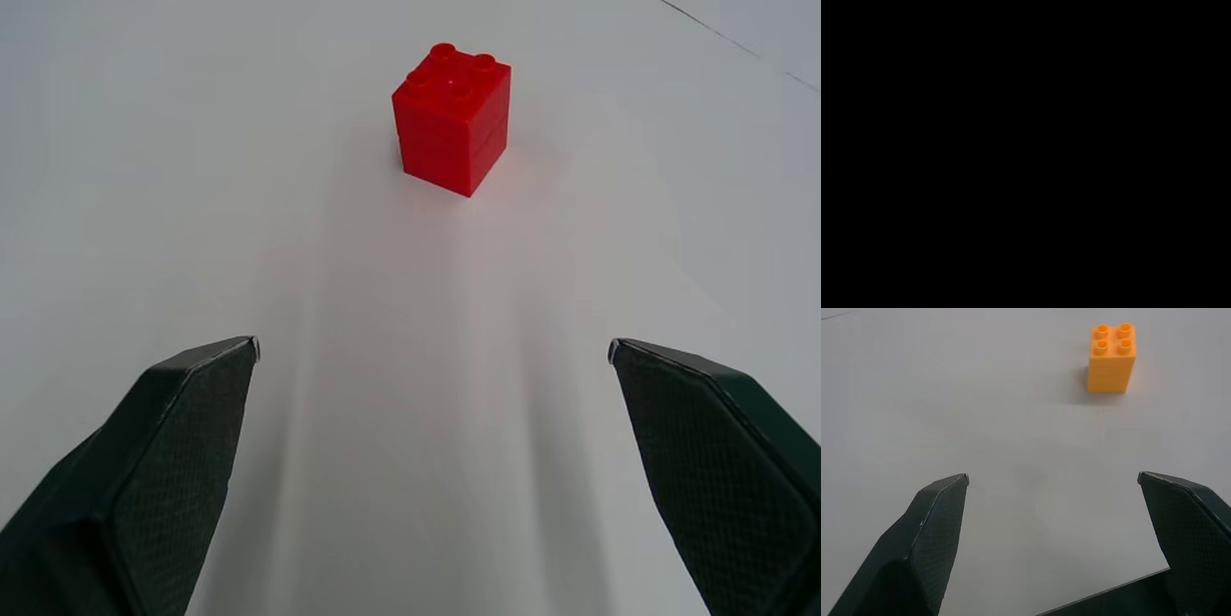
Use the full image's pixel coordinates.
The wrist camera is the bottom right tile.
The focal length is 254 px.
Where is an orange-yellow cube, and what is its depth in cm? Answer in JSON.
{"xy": [1112, 357], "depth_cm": 17.1}
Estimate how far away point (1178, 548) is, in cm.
7.3
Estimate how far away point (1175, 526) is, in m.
0.07
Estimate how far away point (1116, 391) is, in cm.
19.1
